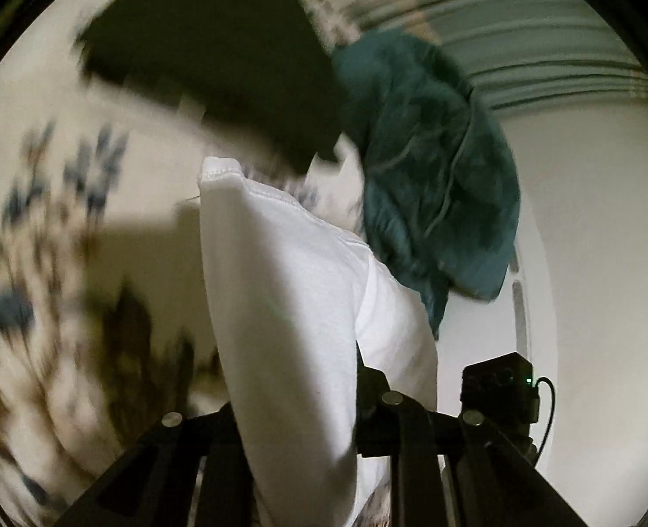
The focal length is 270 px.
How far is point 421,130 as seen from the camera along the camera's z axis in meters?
0.615

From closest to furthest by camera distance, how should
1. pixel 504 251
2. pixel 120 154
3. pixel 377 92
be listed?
pixel 120 154 < pixel 377 92 < pixel 504 251

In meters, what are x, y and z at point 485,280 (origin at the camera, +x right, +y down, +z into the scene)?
(0.509, 0.048, 0.728)

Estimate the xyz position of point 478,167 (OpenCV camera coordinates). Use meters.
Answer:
(0.466, -0.295, 0.671)

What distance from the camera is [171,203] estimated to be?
23.8 cm

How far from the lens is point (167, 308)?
225 mm

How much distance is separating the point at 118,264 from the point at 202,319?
0.108 m

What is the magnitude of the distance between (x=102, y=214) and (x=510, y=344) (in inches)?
38.33

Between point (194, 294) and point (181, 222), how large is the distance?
3.02 inches

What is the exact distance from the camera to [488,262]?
70.9 centimetres

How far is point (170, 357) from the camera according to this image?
22.0cm

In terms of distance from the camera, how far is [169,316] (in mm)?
227

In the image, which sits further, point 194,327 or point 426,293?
point 426,293

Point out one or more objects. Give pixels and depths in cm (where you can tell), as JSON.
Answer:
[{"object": "white garment", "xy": [291, 295]}, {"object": "patterned bedspread", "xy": [48, 225]}, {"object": "dark green garment", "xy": [430, 173], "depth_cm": 64.1}, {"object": "black garment", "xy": [213, 60]}]

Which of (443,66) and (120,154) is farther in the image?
(443,66)

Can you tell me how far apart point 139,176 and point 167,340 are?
16.6 centimetres

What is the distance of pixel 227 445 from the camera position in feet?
0.194

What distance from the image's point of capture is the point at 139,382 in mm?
189
